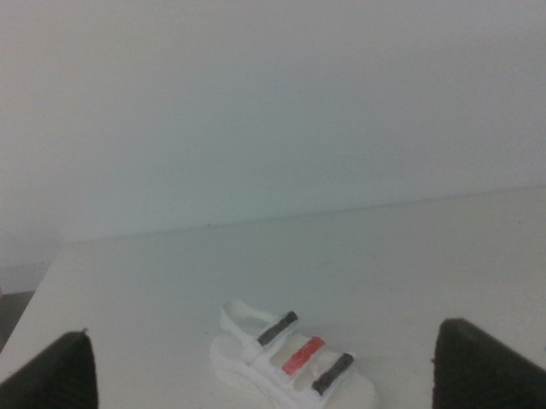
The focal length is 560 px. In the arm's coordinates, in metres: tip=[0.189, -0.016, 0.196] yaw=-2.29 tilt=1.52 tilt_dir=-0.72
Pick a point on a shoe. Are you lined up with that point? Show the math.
Shoe: pixel (293, 366)
Spot straight below the gripper: below the picture
Offset right in the picture ≈ 0.012 m
Offset up in the picture ≈ 0.196 m
Picture right, in the arm's axes = (cos(yaw), sin(yaw)) = (cos(-2.29), sin(-2.29)) = (-0.659, -0.752)
Picture up, in the arm's axes = (-sin(yaw), cos(yaw)) = (0.752, -0.659)
Move = offset right × picture right + offset up × picture up = 0.012 × (-0.659, -0.752) + 0.196 × (0.752, -0.659) = (0.139, -0.138) m
Goal = tip + move = (0.189, -0.016) + (0.139, -0.138) = (0.328, -0.154) m
Distance to move = √(0.139² + (-0.138)²) = 0.196 m
Lined up (within 0.02 m)? 0.196 ≥ 0.02, so no
